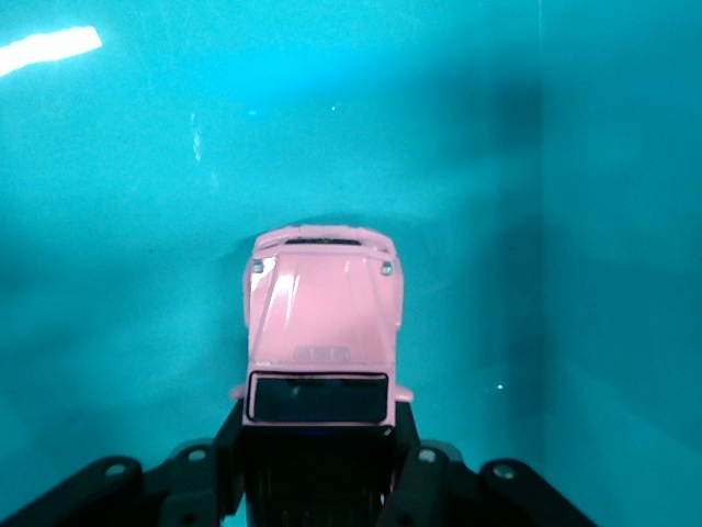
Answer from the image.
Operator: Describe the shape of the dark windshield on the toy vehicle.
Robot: Roughly rectangular
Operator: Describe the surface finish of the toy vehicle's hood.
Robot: It is smooth and glossy, with bright streaks of reflected light.
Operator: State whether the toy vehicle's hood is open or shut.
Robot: Shut
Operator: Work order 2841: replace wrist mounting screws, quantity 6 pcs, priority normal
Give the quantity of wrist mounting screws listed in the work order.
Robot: 6 pcs
Operator: How far is the pink jeep toy located at 320,329 from me, looking through this camera (meters)? No need to be exact.
Robot: 0.14
